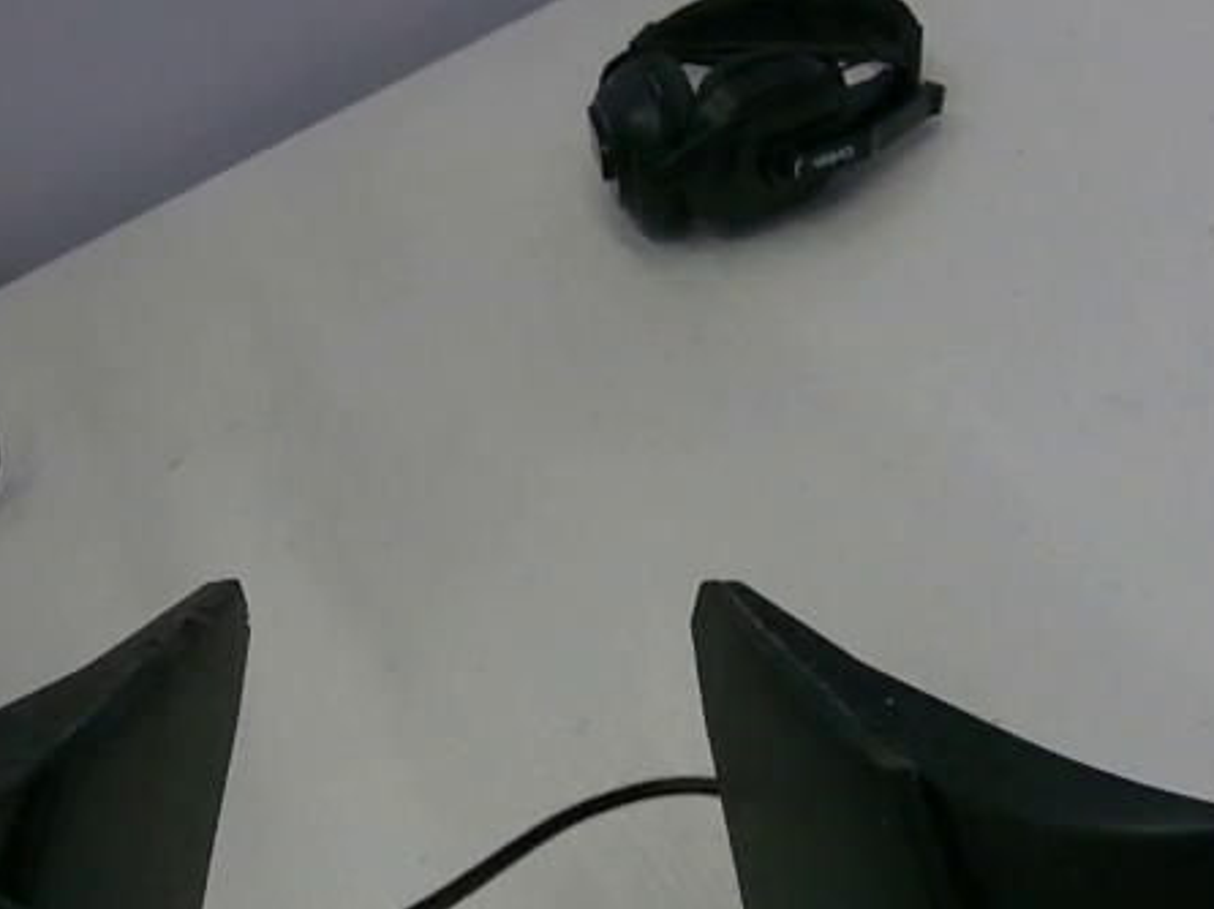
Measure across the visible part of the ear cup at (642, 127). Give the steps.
Actual size ≈ 8.1 cm
Endpoints: (642, 58), (642, 229)
Apparent size = 229 − 58 = 171 px
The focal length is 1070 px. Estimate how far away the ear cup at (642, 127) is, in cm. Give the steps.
Depth = focal length × actual size / apparent size = 1070 × 8.1 / 171 = 50.7 cm
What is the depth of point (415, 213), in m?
0.611
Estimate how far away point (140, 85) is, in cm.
71.0
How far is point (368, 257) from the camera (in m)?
0.595
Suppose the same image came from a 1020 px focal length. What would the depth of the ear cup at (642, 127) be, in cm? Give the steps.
Depth = focal length × actual size / apparent size = 1020 × 8.1 / 171 = 48.3 cm
